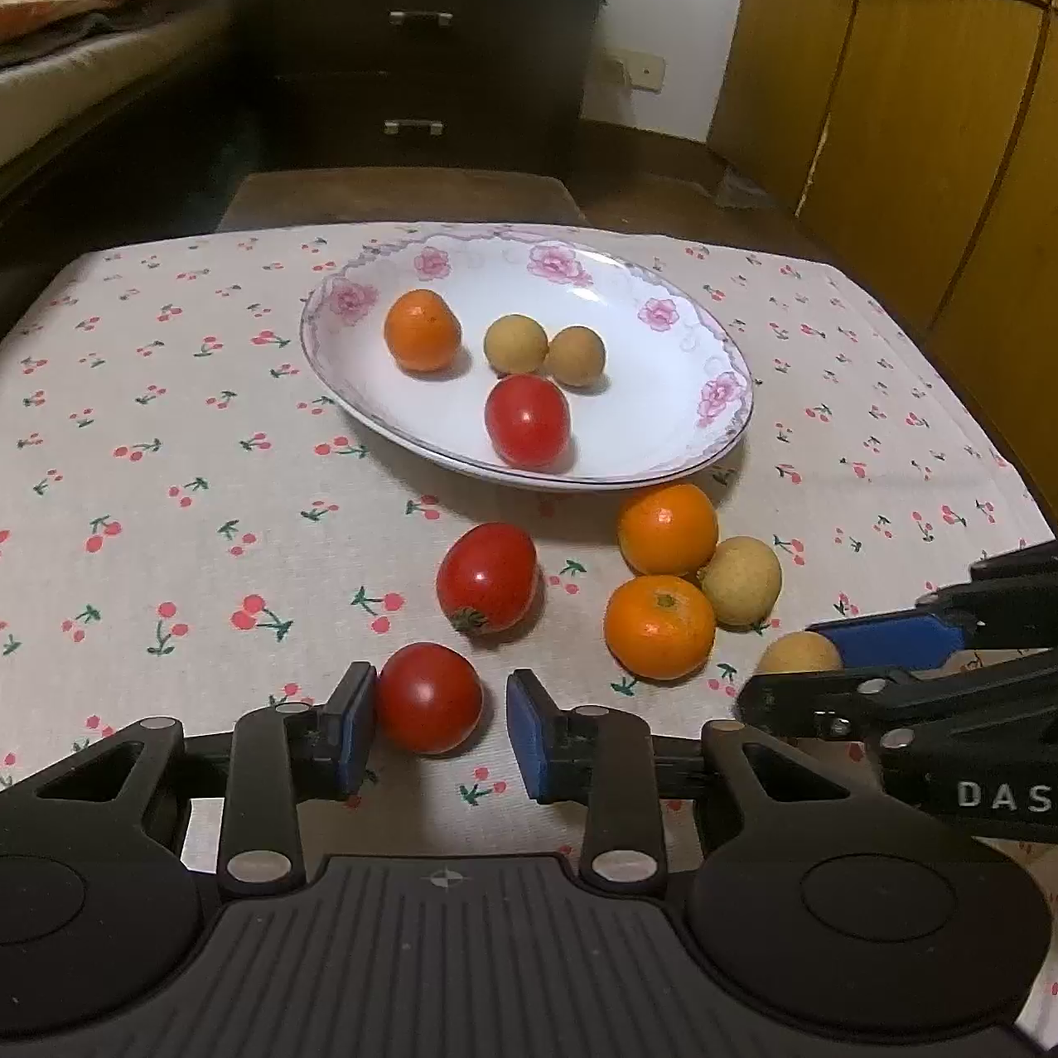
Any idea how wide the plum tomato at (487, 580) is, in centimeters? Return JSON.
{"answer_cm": 3.1}
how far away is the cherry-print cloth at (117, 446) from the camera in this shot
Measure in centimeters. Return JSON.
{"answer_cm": 22.2}
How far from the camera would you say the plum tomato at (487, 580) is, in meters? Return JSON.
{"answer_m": 0.174}
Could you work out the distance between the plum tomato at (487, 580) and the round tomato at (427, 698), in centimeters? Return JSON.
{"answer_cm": 4.2}
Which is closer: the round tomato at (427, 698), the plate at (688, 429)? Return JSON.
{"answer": "round tomato"}
